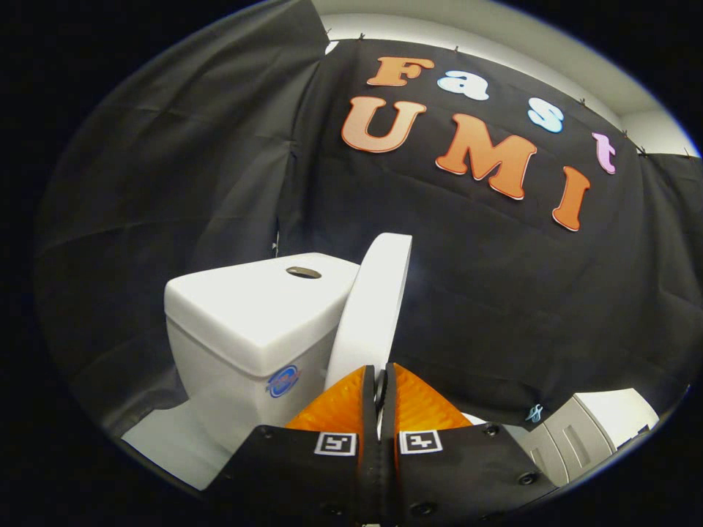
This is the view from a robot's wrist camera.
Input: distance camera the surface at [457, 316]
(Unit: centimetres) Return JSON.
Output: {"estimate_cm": 100.8}
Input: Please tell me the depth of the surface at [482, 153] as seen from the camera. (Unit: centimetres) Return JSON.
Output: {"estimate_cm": 81.6}
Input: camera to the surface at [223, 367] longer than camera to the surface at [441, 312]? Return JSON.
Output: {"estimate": false}
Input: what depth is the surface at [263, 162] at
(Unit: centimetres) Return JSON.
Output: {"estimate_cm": 99.4}
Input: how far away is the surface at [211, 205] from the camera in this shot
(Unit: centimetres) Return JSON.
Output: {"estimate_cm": 87.4}
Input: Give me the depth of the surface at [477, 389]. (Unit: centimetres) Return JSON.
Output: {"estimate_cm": 102.3}
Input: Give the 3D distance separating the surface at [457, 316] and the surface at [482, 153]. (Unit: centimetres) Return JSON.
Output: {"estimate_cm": 88.4}
